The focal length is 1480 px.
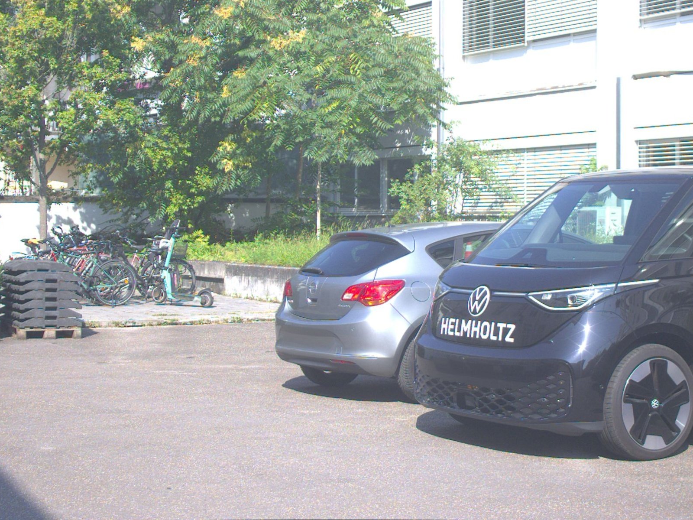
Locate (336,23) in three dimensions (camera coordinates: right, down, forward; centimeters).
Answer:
(-18, -432, 2731)

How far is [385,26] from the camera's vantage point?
2805 cm

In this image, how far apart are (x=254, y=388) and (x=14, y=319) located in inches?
294

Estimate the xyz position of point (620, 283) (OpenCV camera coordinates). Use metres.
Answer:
(1.70, 0.14, 9.21)

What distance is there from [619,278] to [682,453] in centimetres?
115

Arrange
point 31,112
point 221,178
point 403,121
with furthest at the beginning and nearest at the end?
point 403,121, point 221,178, point 31,112

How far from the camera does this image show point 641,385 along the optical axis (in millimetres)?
9187

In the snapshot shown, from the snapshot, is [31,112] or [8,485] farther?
[31,112]

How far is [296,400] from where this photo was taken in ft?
41.0

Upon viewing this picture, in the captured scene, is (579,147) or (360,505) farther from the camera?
(579,147)

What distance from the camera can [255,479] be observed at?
28.4 feet

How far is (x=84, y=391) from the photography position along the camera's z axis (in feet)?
42.6

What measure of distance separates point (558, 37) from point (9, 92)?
9790 millimetres

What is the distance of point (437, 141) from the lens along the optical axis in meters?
26.3

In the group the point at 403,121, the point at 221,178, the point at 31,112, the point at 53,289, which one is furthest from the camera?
the point at 403,121

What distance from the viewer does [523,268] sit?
10019mm

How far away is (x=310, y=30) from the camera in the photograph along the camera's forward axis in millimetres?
27406

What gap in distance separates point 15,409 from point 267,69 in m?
15.3

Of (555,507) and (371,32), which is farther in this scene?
(371,32)

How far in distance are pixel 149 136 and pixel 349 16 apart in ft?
17.2

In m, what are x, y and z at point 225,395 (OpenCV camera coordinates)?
(-1.04, 1.17, 12.80)

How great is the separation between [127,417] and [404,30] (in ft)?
69.4

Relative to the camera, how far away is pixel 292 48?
2636cm
